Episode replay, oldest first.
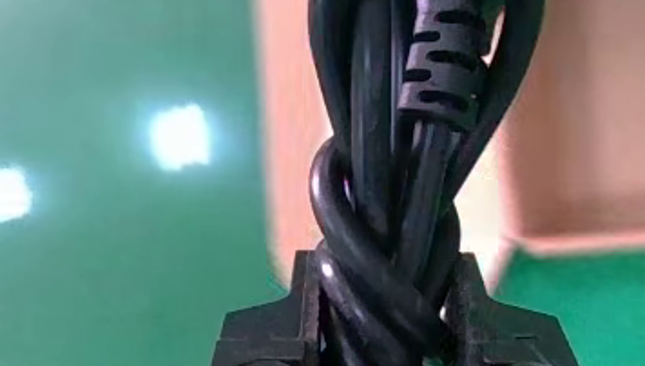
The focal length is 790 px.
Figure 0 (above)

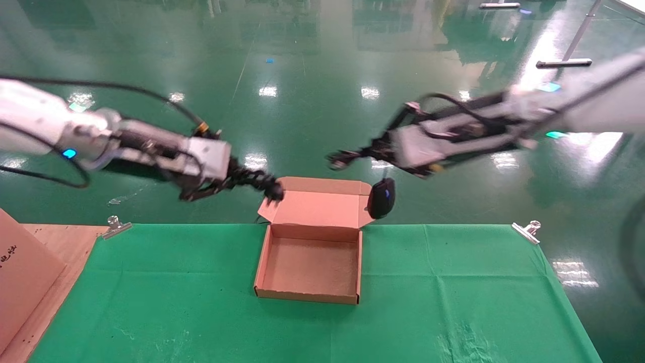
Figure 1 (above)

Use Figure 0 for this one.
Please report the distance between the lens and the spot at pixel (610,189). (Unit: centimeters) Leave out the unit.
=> 45
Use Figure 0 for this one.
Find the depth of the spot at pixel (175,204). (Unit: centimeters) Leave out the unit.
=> 69
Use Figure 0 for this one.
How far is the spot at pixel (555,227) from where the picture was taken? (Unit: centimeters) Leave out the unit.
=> 46
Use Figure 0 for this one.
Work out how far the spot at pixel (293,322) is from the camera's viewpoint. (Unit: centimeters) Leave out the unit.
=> 14
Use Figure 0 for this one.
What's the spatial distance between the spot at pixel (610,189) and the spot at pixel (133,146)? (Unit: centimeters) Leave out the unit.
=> 43
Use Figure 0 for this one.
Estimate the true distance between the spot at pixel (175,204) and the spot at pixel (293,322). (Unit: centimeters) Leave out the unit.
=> 56
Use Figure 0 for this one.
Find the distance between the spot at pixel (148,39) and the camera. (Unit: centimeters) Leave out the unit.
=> 71
